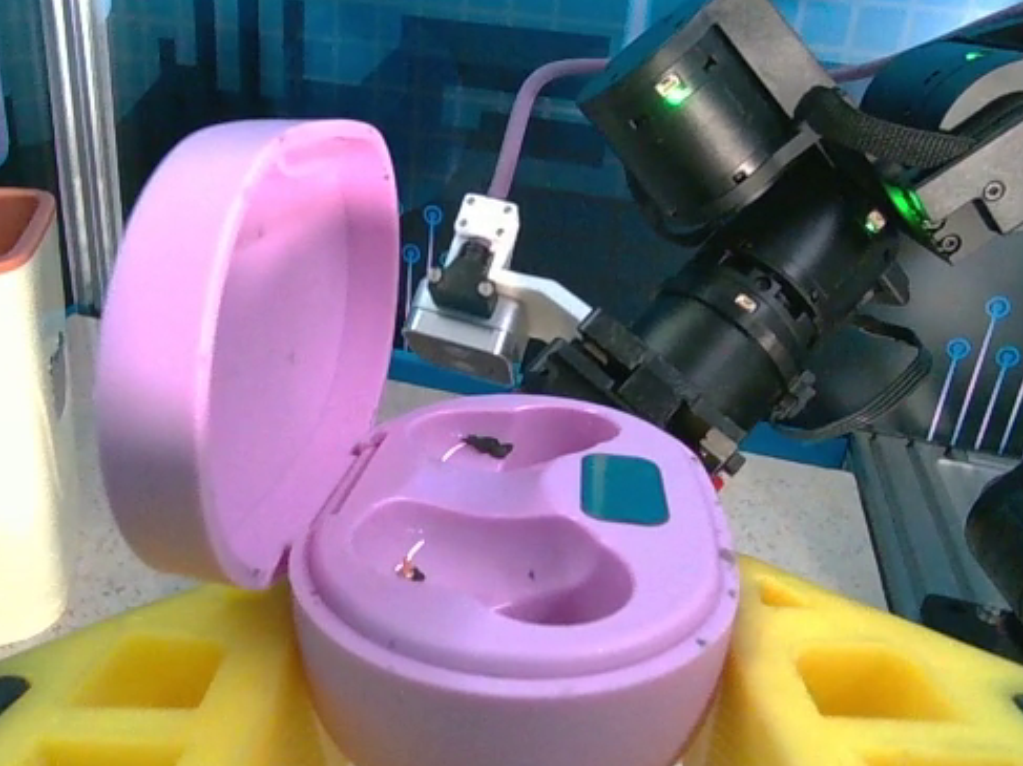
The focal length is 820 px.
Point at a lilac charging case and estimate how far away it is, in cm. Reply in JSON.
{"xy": [538, 662], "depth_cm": 5.7}
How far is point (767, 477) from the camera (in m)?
0.610
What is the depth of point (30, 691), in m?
0.060
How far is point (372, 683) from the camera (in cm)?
6.0
